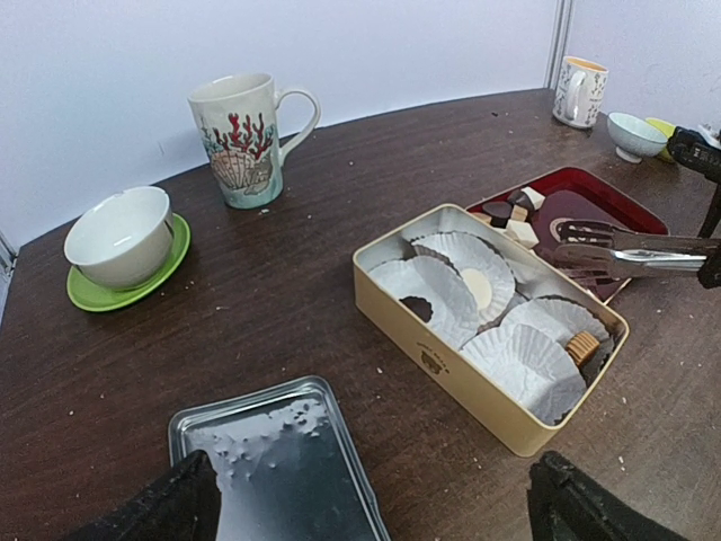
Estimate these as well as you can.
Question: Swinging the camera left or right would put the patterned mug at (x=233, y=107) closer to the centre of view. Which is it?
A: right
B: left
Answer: B: left

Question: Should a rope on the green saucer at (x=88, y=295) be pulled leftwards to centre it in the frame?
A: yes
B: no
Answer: B: no

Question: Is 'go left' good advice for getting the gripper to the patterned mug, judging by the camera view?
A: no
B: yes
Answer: B: yes

